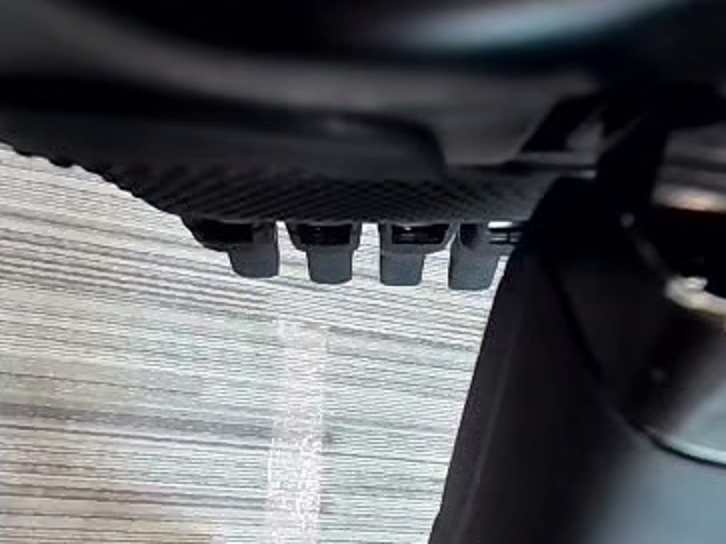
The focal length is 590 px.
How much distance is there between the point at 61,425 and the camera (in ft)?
1.704

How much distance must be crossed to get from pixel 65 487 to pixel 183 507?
0.101m

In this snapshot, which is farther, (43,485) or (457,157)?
(43,485)

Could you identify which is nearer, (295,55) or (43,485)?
(295,55)

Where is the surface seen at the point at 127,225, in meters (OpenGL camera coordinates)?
(-0.224, 0.042, -0.580)

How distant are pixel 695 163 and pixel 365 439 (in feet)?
1.867

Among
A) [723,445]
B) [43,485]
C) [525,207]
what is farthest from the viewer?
[43,485]

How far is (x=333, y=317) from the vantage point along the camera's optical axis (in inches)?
24.04

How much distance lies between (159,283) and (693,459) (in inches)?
22.83

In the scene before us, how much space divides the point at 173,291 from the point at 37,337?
0.123m

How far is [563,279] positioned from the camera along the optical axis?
4.6cm

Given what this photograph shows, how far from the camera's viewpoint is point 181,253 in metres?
0.587

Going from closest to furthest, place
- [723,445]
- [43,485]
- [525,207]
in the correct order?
[723,445], [525,207], [43,485]

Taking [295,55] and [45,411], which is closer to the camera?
[295,55]

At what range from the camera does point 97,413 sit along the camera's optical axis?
1.734 ft

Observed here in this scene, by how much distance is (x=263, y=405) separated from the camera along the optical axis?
56.8 cm

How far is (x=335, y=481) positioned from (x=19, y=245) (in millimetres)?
363

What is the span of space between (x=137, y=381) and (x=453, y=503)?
53.7 centimetres

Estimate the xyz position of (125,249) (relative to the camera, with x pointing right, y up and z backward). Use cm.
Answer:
(-22.5, 2.0, -57.4)

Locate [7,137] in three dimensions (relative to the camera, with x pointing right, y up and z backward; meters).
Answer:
(-0.036, 0.013, -0.063)

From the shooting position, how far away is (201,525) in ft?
1.717

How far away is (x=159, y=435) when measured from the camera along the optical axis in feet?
1.760

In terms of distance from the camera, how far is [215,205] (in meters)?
0.078
